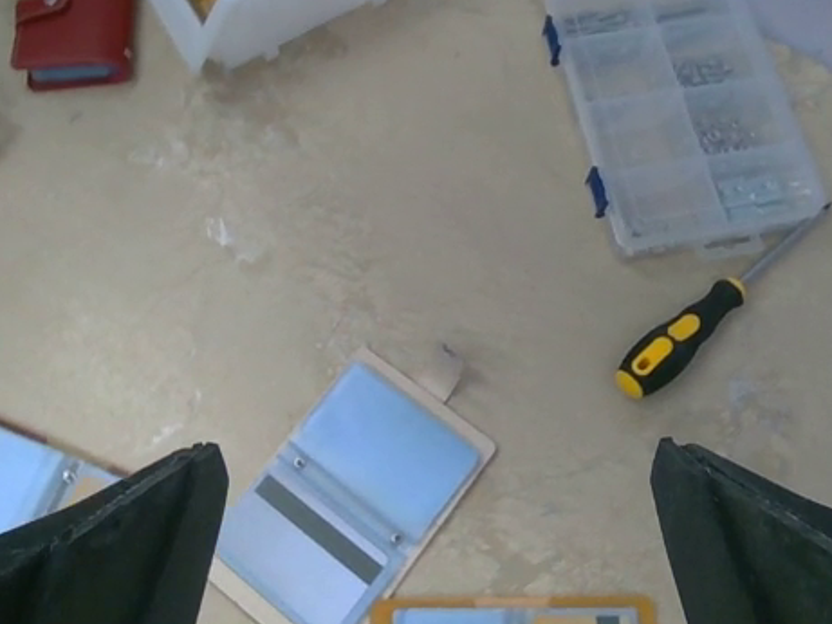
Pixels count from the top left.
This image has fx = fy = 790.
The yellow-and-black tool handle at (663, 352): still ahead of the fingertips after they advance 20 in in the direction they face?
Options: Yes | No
No
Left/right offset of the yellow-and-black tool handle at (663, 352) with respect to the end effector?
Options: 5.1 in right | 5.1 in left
5.1 in right
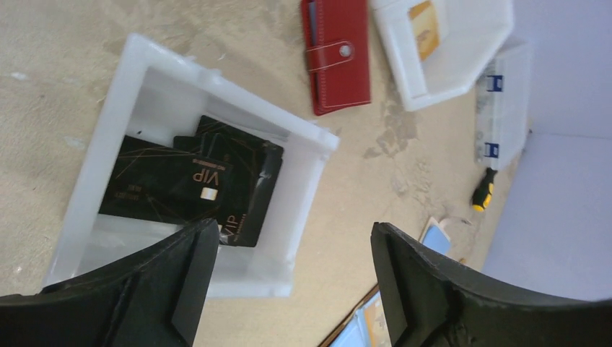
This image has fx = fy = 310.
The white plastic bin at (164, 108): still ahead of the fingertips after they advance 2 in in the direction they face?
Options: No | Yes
Yes
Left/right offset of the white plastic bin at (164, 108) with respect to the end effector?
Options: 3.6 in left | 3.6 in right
3.6 in left
